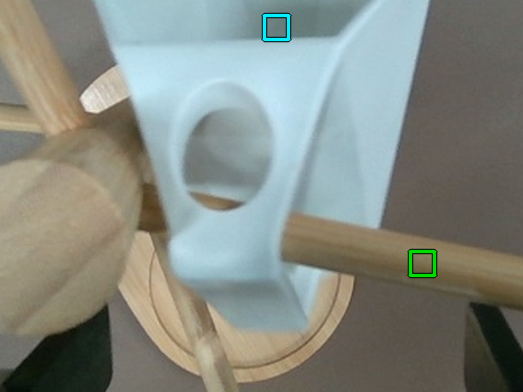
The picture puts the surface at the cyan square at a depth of 17.9 centimeters.
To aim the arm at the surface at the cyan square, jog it 0.4 centimeters to the left and 8.5 centimeters up.
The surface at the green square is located 7.2 centimeters from the end effector's fingertips.
